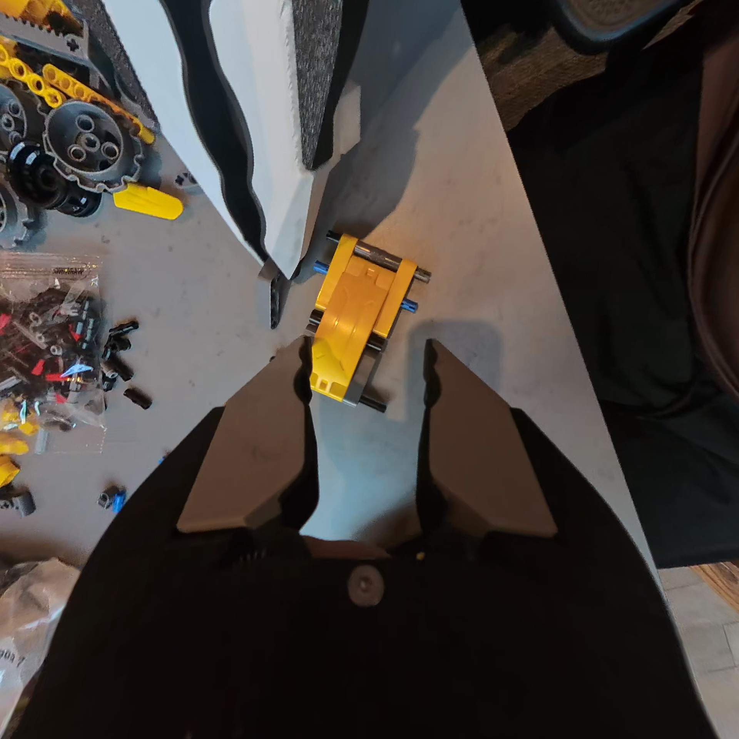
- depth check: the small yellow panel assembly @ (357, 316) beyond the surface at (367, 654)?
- yes
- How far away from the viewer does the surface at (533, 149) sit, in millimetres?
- 222 millimetres
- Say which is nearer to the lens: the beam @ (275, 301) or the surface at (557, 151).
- the beam @ (275, 301)
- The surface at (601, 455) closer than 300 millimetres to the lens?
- yes
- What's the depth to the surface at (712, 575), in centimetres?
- 78 centimetres
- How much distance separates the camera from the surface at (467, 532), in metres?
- 0.07 metres
